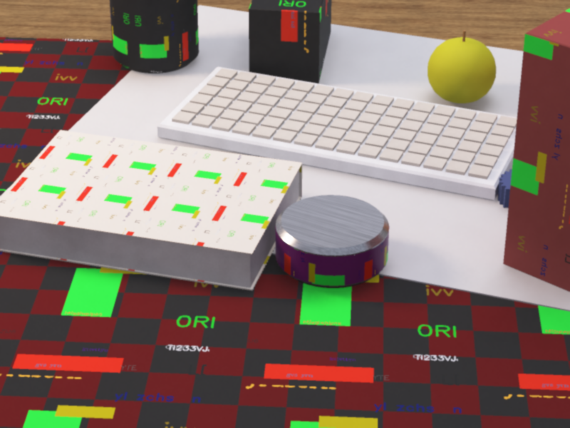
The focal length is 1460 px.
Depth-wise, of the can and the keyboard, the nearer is the can.
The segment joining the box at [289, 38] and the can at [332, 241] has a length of thirty-four centimetres.
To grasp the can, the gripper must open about eight centimetres.
